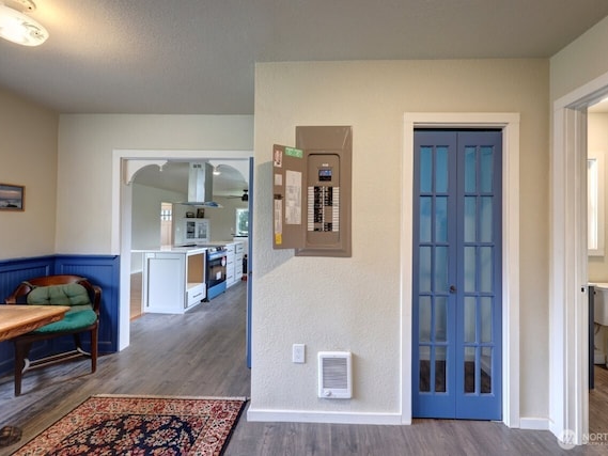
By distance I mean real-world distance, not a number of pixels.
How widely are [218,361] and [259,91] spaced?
2.52m

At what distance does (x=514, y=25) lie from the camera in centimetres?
160

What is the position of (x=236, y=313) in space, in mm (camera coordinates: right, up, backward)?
(-1043, -1338, -4586)

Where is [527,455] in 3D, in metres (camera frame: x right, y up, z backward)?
(1.32, -1.34, -1.65)

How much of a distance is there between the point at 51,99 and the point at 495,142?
12.6 ft

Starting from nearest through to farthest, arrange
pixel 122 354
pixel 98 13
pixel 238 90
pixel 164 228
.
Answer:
pixel 98 13
pixel 238 90
pixel 122 354
pixel 164 228

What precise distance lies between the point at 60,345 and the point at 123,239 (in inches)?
49.0

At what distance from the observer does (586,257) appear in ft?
5.71

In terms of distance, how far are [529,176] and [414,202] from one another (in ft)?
2.57

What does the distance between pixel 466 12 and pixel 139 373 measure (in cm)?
363

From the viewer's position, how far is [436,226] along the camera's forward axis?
201 centimetres

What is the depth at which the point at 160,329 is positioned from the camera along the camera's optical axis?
152 inches

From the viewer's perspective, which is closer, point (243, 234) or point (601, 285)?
point (601, 285)

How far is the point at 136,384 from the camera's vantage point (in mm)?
2501

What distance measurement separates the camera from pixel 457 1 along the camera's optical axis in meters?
1.45

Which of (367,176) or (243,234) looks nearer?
(367,176)

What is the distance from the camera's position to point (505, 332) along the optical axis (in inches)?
75.1

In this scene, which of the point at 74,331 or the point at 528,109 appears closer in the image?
the point at 528,109

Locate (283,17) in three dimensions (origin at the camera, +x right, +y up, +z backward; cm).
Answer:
(-11, 118, -163)

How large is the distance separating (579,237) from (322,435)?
2059 millimetres

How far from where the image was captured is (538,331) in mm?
1891

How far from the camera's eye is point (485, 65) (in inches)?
76.5

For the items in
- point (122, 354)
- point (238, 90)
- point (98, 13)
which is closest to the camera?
point (98, 13)
